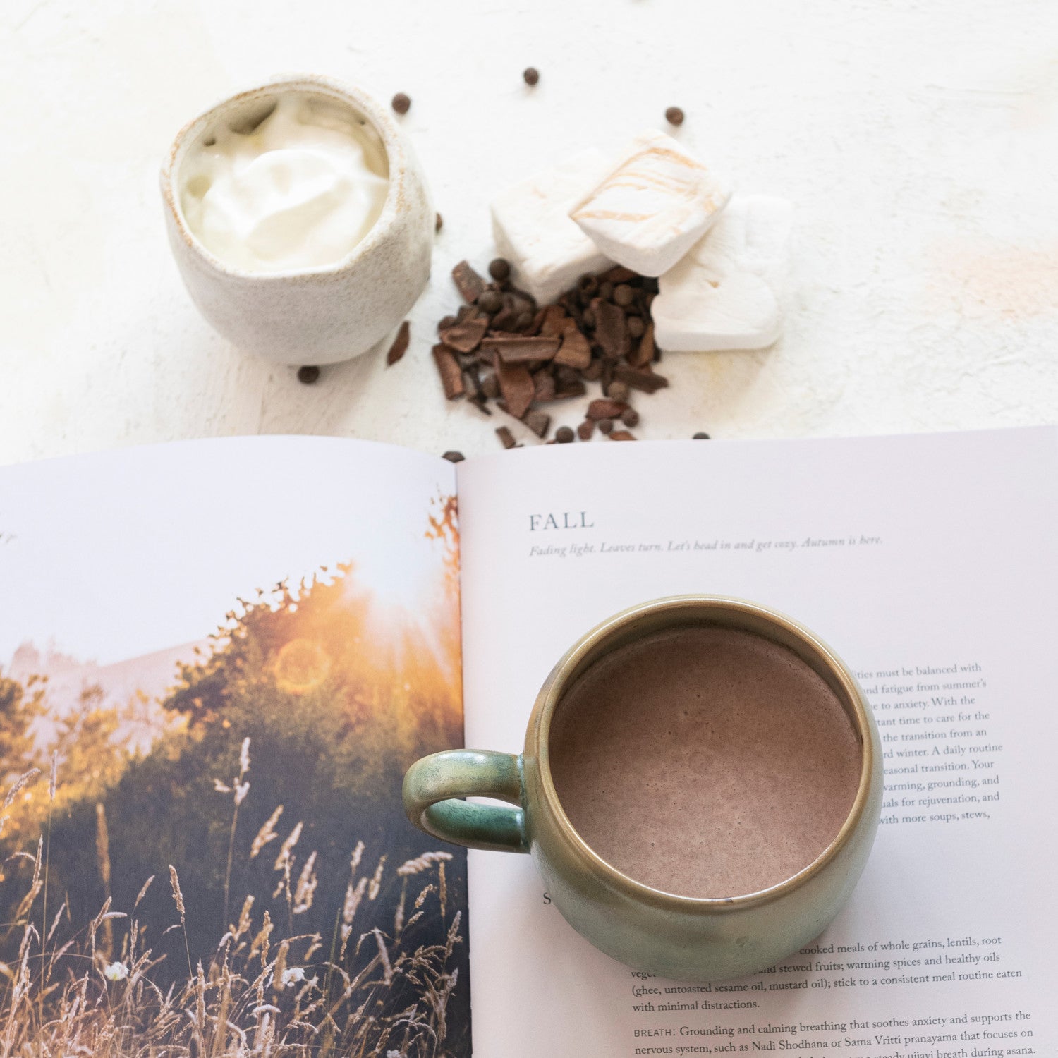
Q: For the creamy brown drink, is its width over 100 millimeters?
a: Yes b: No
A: b
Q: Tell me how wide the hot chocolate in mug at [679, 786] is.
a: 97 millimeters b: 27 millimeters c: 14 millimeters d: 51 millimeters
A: a
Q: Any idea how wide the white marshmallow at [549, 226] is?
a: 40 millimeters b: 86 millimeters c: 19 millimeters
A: a
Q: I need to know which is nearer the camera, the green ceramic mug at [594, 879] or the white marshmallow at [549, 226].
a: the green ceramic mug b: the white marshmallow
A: a
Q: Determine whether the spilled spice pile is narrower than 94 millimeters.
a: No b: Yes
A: b
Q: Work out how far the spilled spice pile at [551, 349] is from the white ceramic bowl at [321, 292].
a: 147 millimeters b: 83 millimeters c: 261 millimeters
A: b
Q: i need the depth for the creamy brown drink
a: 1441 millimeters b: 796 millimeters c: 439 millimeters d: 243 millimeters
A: c
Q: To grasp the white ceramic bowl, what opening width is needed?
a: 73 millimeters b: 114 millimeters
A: a
